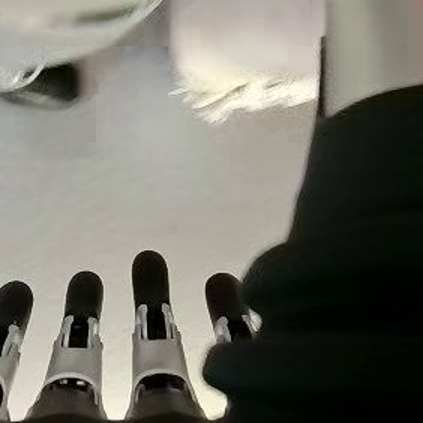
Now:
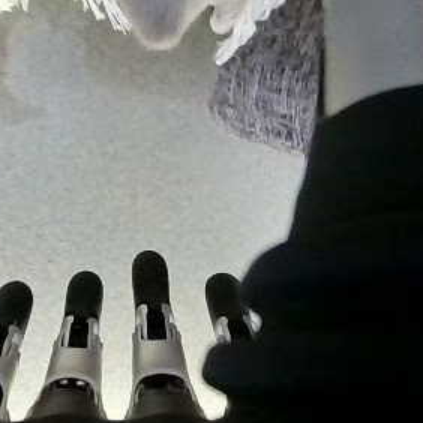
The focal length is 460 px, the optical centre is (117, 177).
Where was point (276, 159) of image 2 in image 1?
out of view
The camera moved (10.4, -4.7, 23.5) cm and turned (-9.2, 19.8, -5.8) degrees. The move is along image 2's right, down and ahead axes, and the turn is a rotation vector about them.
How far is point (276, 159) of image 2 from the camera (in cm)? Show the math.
In image 1: out of view, so can't triangulate
Depth: about 54.4 cm
